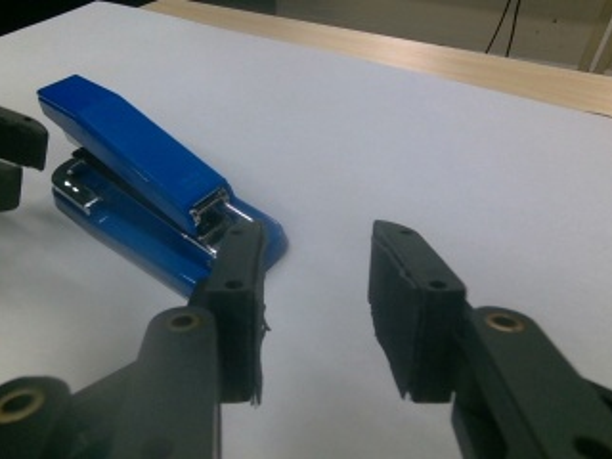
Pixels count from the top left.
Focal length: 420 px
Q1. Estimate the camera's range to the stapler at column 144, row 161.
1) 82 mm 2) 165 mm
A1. 2

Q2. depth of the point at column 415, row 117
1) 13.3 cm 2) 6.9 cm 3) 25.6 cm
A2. 3

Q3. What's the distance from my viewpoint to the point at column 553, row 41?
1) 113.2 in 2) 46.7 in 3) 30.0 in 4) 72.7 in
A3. 2

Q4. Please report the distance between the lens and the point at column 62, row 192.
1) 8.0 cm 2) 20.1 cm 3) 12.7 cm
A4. 2

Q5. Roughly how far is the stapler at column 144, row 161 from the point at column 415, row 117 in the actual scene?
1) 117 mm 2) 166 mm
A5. 2

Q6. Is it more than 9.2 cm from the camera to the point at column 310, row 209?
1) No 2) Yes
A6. 2

